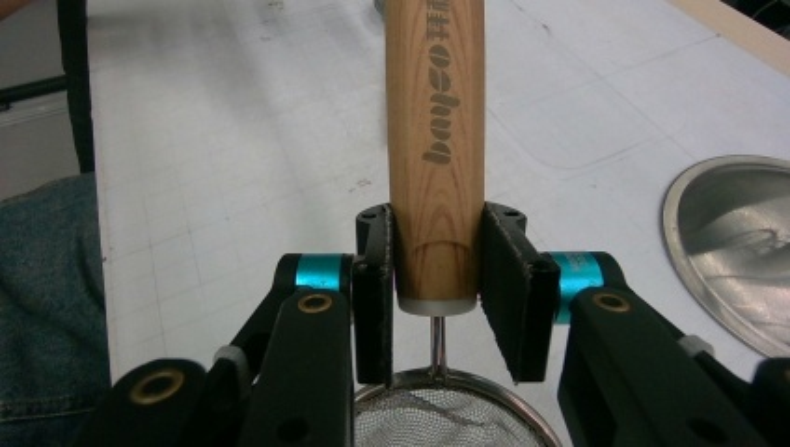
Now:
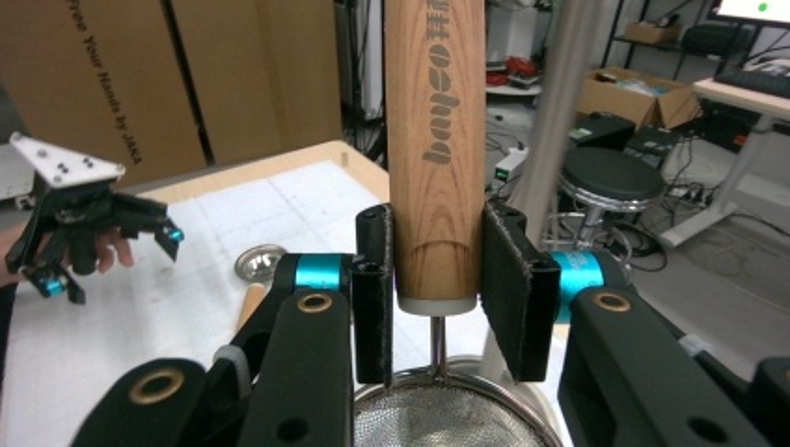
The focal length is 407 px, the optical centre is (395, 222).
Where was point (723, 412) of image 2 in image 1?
on the gripper
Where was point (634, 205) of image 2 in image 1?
out of view
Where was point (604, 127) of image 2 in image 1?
out of view
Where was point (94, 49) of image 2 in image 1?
out of view
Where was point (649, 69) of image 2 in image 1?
out of view
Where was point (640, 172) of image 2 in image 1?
out of view
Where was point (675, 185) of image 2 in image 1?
out of view
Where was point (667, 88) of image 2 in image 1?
out of view
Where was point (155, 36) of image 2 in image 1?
out of view
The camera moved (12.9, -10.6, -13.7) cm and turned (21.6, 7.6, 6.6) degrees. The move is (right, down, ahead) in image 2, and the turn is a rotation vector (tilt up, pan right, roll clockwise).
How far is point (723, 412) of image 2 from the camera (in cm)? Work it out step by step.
Same point in image 1: it moves with the camera, so can't triangulate
Depth: about 4.6 cm
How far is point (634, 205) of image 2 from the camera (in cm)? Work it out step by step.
Same point in image 1: out of view, so can't triangulate
Depth: about 115.6 cm
